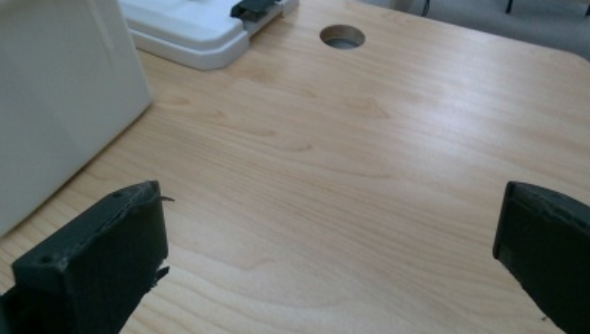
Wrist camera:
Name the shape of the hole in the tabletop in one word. Round
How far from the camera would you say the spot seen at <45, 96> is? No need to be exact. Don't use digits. One hundred ninety-nine millimetres
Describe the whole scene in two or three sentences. A light wood-grain tabletop fills most of the view, with a round hole near its far edge. Two dark gripper fingers reach in from the lower left and right, with nothing held between them. Pale, smooth-sided objects stand at the left and top left, and a grey floor is visible beyond the table.
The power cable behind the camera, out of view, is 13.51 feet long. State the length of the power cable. 13.51 feet
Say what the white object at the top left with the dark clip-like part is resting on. The wooden table
